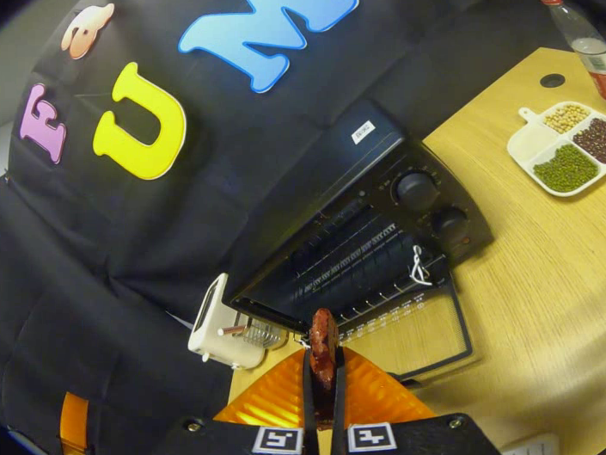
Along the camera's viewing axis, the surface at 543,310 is 6.6 in out.
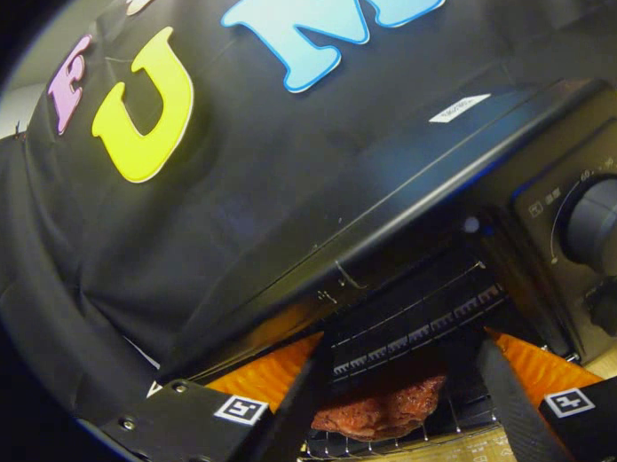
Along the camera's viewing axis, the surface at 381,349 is 9.1 in out.
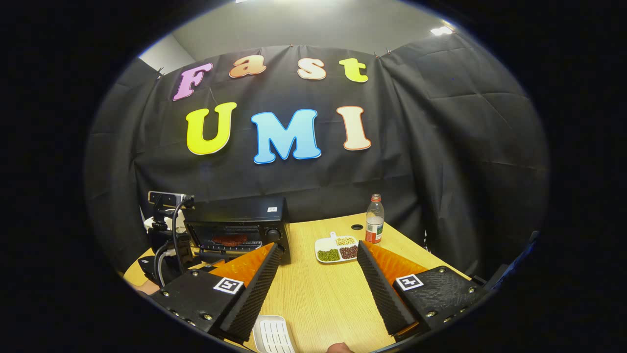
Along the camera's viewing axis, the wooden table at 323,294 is 11.2 in out.
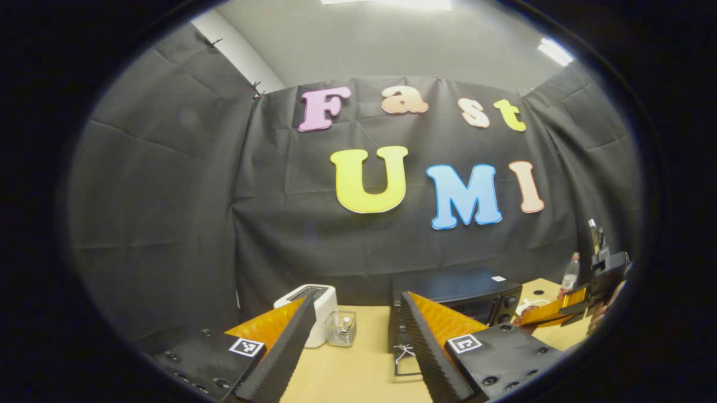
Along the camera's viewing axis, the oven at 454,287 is 17.1 in out.
